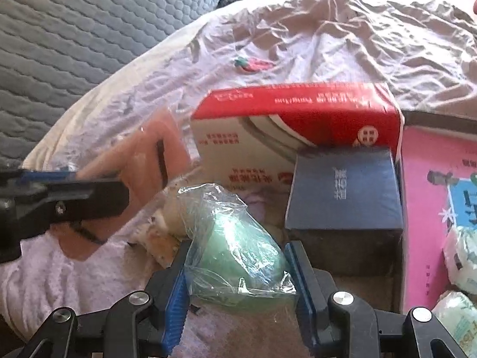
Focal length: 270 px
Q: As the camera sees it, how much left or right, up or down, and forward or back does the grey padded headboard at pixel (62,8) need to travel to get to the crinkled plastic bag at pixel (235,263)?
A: 474 millimeters to the right, then 475 millimeters down, then 381 millimeters back
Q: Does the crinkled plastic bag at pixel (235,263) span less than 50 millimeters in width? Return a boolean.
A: true
